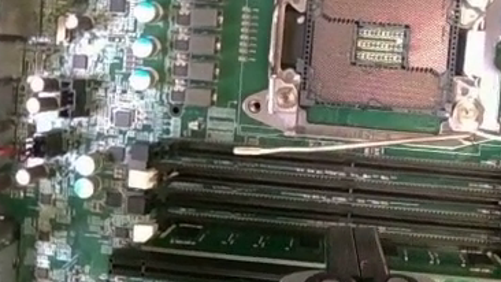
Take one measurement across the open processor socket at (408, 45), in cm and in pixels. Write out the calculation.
Physical size ≈ 8.5 cm
Opposite edges: (271, 35), (495, 52)
Size in pixels = √((495 − 271)² + (52 − 35)²) = 225 px
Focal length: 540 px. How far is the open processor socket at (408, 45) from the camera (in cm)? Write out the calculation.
Distance = focal length × physical size / size in pixels = 540 × 8.5 / 225 = 20.4 cm
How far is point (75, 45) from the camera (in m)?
0.22
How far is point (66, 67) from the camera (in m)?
0.22
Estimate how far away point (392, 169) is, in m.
0.21
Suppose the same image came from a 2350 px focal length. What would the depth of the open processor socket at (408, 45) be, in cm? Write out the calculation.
Distance = focal length × physical size / size in pixels = 2350 × 8.5 / 225 = 88.8 cm
